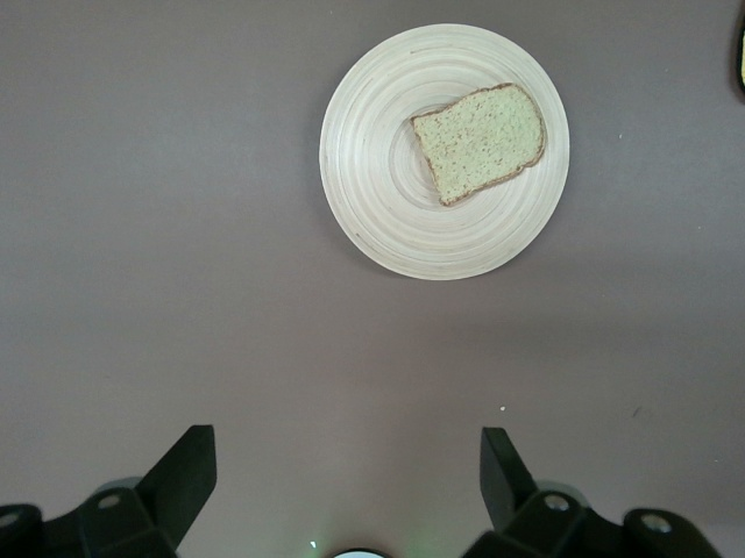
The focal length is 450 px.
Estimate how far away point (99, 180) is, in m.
0.607
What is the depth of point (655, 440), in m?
0.641
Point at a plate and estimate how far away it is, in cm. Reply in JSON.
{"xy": [381, 197], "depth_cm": 58.3}
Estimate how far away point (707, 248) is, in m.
0.590
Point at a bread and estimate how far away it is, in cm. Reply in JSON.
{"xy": [480, 140], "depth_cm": 54.7}
